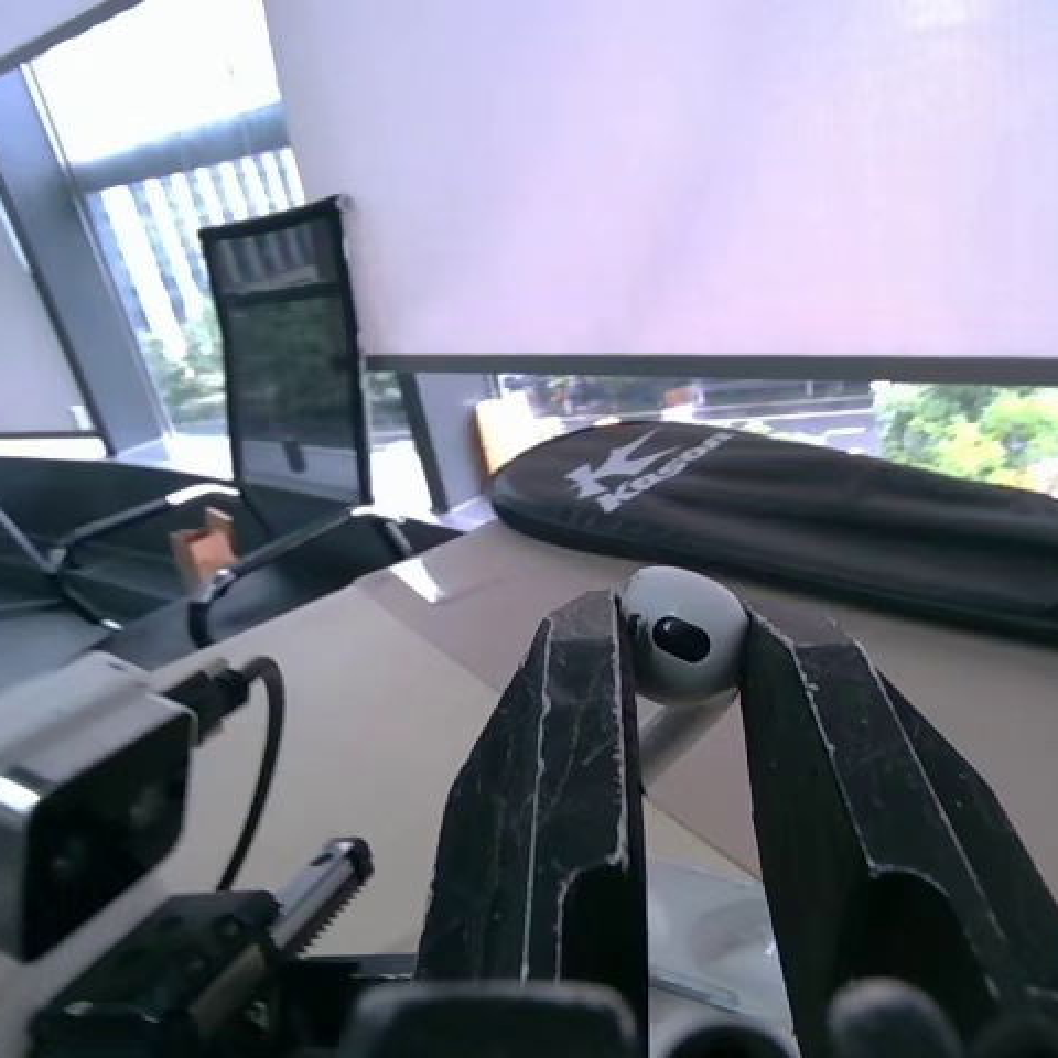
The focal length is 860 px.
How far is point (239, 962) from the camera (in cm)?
17.0
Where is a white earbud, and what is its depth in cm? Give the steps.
Pixel: (688, 622)
Opposite edges: (674, 568), (702, 700)
Size in pixels = sqrt((702 - 674)^2 + (700 - 568)^2) = 135 px
Real size ≈ 1.6 cm
Distance from the camera = focal length * real size / size in pixels = 860 * 1.6 / 135 = 10.2 cm
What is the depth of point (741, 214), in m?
0.909
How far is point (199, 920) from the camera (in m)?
0.174
